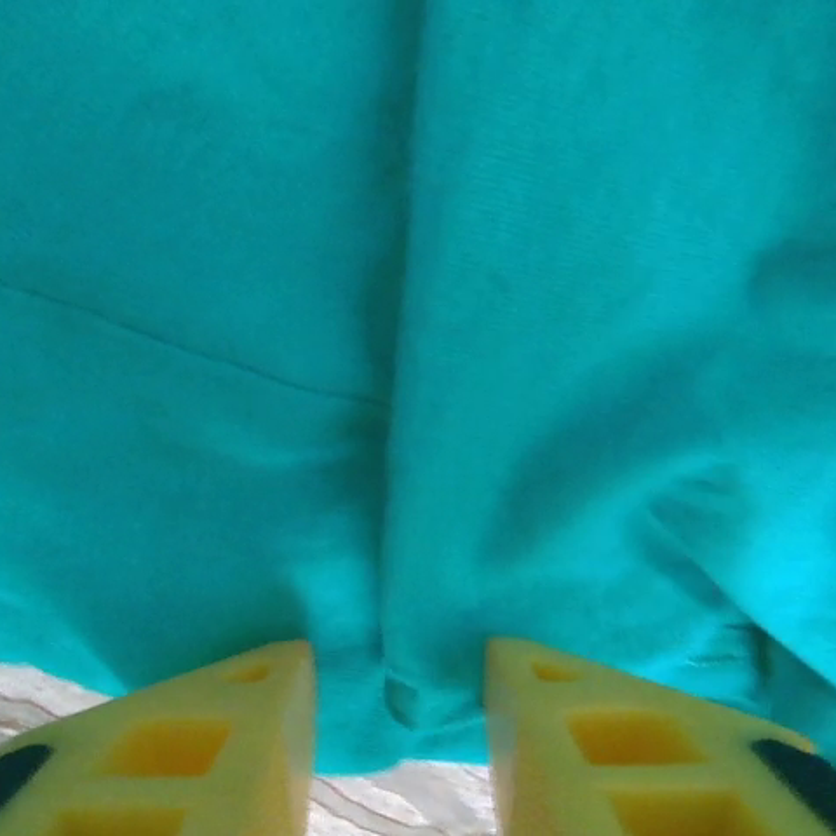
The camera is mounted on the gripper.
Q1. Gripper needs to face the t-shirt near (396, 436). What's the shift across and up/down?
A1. Left 0.0 cm / up 3.5 cm

